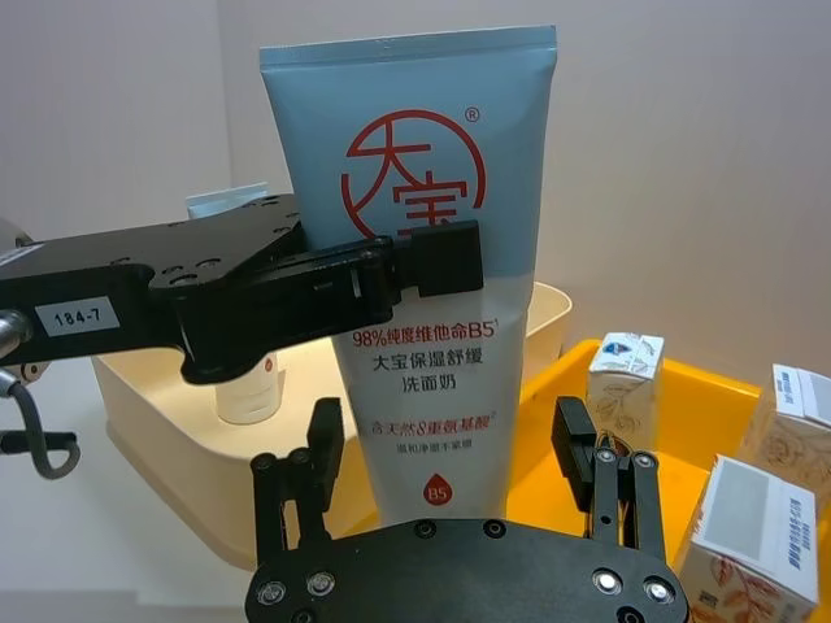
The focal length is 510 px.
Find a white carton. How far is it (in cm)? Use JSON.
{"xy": [625, 370], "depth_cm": 27.5}
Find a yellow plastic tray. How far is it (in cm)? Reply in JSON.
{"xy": [705, 408], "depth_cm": 34.4}
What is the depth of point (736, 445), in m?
0.335
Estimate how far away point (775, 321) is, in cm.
37.0
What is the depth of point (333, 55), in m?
0.118
